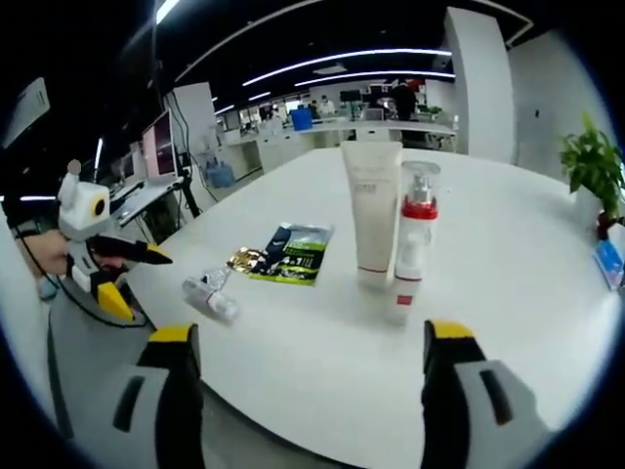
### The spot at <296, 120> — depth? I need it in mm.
2657 mm.

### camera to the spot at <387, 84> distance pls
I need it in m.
3.62 m or so.

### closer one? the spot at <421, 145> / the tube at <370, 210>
It looks like the tube at <370, 210> is nearer.

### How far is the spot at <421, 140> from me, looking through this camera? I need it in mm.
2586 mm, roughly.

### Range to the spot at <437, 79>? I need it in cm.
That's 332 cm.

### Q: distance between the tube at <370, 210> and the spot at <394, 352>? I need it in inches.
Roughly 6 in in a straight line.

